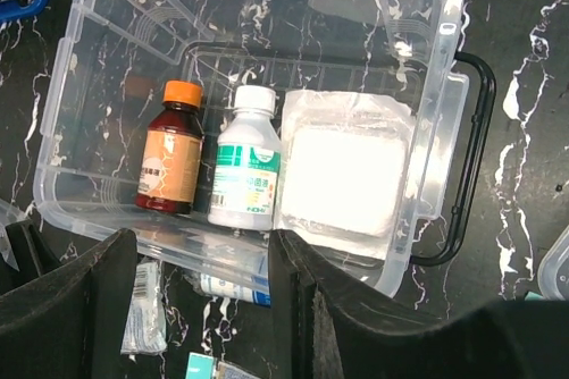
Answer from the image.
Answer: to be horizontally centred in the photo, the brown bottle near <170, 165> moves right.
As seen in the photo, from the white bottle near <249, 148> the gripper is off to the left.
